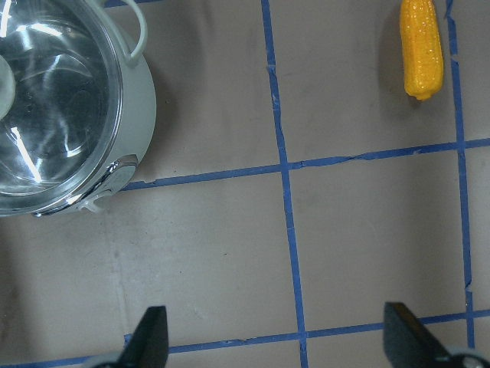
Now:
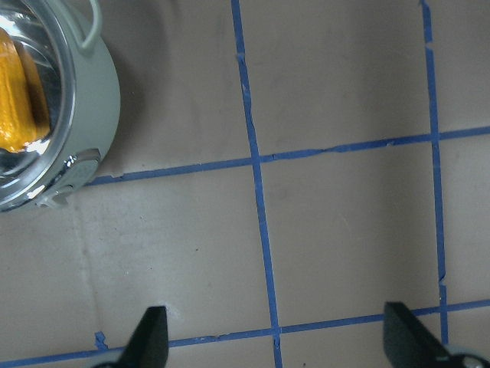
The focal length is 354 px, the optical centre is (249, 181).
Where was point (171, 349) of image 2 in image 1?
[198, 352]
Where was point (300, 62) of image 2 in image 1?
[329, 72]
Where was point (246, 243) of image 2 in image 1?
[273, 248]
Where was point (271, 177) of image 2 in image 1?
[299, 183]
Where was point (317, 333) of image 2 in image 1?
[343, 338]
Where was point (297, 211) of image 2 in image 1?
[324, 217]
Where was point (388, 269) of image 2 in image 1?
[414, 275]
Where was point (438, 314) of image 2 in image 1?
[464, 320]
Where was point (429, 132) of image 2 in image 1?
[454, 140]
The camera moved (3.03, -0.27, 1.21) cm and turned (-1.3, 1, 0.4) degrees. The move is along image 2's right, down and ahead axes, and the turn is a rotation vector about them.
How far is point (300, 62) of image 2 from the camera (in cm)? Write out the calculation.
Same point in image 1: (329, 72)
Lens distortion: small
Without the rotation = (329, 72) rotated by (1.3, -1, -0.4) degrees = (322, 63)
Disparity in x = 322 - 300 = 22 px
Pixels from centre = 322 - 249 = 73 px
Depth = (focal length · move right - pixels from centre · move ahead) / disparity = (354 · 3.03 - 73 · 1.21) / 22 = (1072.62 - 88.33) / 22 = 984.29 / 22 = 44.7 cm
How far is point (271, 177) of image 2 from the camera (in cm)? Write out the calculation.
Same point in image 1: (299, 183)
Lens distortion: small
Without the rotation = (299, 183) rotated by (1.3, -1, -0.4) degrees = (293, 175)
Disparity in x = 293 - 271 = 22 px
Pixels from centre = 293 - 249 = 44 px
Depth = (focal length · move right - pixels from centre · move ahead) / disparity = (354 · 3.03 - 44 · 1.21) / 22 = (1072.62 - 53.24) / 22 = 1019.38 / 22 = 46.3 cm
